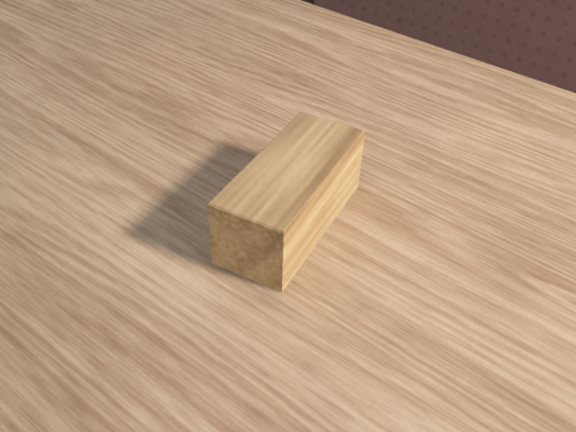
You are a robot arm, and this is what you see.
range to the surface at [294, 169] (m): 0.198
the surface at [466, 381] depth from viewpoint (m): 0.169
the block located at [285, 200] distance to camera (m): 0.186
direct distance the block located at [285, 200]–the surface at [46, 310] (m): 0.081
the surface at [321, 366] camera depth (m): 0.171
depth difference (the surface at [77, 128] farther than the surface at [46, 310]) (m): 0.077
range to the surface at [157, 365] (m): 0.170
